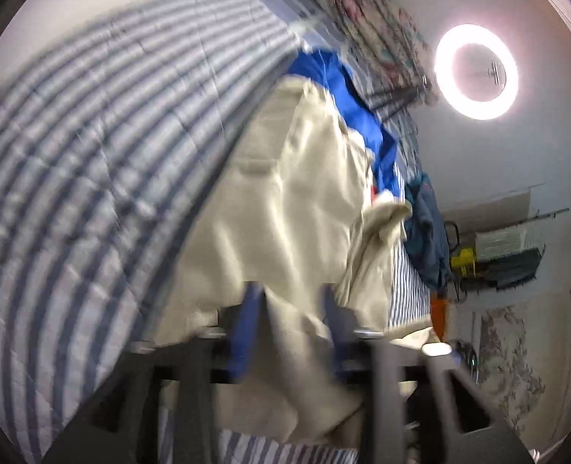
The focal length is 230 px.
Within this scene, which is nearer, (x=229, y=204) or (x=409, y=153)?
(x=229, y=204)

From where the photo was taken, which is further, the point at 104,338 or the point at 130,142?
the point at 130,142

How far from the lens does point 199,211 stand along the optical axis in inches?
6.43

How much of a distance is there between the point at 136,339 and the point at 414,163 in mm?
1124

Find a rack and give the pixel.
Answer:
[505, 256]

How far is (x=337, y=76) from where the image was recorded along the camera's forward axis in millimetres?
350

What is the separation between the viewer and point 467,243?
6.351 ft

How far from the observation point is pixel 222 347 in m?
0.072

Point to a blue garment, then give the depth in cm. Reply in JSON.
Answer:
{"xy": [358, 105], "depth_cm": 41.2}

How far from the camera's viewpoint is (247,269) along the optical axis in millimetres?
145

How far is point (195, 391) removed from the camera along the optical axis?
0.049 m

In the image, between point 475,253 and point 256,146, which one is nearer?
point 256,146

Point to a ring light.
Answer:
(477, 72)

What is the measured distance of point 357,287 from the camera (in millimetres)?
275

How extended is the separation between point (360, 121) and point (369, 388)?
0.449 m

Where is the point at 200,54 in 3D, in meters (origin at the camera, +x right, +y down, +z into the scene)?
(-0.091, -0.188, 0.180)

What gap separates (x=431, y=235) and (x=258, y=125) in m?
0.506

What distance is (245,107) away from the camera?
0.698ft

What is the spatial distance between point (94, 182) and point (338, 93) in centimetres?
39.4

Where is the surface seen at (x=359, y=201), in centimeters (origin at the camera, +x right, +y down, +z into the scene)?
(7.4, -3.1, 22.1)

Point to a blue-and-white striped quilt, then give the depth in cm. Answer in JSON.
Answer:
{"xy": [99, 162], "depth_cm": 11.1}
